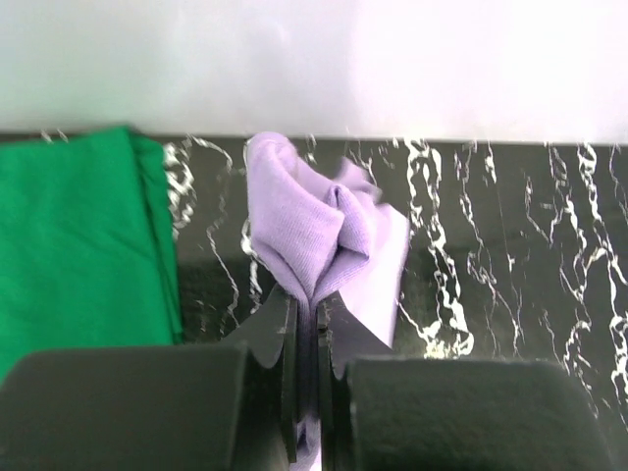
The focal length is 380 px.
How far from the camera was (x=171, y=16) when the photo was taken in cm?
19.9

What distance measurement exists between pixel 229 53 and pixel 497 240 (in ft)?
1.02

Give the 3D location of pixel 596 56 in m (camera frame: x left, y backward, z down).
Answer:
(-0.201, -0.271, -0.131)

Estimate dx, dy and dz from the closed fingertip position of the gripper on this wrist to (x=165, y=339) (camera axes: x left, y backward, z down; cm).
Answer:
(11.1, -13.6, 5.6)

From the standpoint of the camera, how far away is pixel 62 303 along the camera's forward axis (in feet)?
0.89

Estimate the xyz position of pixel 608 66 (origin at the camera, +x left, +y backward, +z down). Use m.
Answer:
(-0.222, -0.286, -0.131)

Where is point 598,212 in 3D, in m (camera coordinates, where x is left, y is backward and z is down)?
(-0.321, -0.429, -0.030)

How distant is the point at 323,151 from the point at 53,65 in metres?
0.21

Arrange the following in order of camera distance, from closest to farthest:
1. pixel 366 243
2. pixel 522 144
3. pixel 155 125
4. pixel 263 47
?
1. pixel 366 243
2. pixel 263 47
3. pixel 155 125
4. pixel 522 144

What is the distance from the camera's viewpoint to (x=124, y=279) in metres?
0.28

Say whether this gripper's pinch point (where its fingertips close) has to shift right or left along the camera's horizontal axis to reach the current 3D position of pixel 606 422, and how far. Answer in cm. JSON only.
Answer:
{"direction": "right", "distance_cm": 2.5}

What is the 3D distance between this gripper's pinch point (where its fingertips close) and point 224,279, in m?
0.19

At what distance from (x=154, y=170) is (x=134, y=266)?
83 mm

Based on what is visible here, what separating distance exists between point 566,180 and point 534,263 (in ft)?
0.36

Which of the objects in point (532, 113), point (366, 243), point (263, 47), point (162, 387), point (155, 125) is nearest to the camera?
point (162, 387)

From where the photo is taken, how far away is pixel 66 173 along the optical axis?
0.29m

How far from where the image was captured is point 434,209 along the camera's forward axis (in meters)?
0.38

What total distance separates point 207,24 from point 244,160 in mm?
145

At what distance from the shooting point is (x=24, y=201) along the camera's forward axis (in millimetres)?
277

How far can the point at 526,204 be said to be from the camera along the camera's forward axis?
40.8 centimetres

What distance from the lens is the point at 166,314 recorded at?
0.955 ft

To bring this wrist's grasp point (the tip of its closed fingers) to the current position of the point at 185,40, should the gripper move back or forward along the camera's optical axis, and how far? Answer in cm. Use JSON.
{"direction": "forward", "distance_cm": 7.0}

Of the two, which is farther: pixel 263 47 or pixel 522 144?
pixel 522 144

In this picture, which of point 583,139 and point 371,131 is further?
point 583,139

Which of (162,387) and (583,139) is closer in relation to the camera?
(162,387)

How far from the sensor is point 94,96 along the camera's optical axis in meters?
0.27

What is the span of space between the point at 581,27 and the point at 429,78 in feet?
0.31
